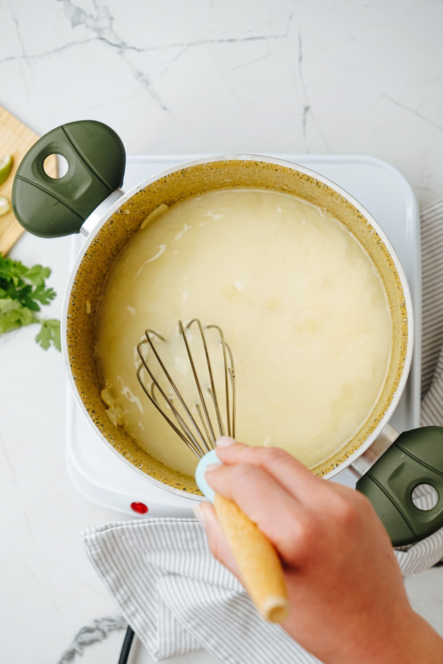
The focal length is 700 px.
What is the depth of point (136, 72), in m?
0.583
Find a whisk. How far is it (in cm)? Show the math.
Location: (203, 448)
Opposite edges: (179, 320), (278, 621)
Apparent size = √((278 − 179)² + (621 − 320)²) = 317 px
Physical size ≈ 21.3 cm
Distance = focal length × physical size / apparent size = 700 × 21.3 / 317 = 47.0 cm
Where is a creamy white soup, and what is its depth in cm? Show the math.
Location: (259, 315)
Opposite edges: (108, 281), (387, 358)
Apparent size = √((387 − 108)² + (358 − 281)²) = 289 px
Physical size ≈ 20.5 cm
Distance = focal length × physical size / apparent size = 700 × 20.5 / 289 = 49.7 cm
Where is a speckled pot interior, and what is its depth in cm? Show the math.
Location: (181, 191)
Opposite edges: (66, 332), (382, 244)
Apparent size = √((382 − 66)² + (332 − 244)²) = 328 px
Physical size ≈ 22.2 cm
Distance = focal length × physical size / apparent size = 700 × 22.2 / 328 = 47.4 cm
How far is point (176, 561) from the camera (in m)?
0.540
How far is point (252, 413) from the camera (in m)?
0.492
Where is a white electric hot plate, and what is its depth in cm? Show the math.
Location: (406, 244)
Opposite edges: (88, 497), (406, 183)
Apparent size = √((406 − 88)² + (497 − 183)²) = 447 px
Physical size ≈ 33.4 cm
Distance = focal length × physical size / apparent size = 700 × 33.4 / 447 = 52.3 cm
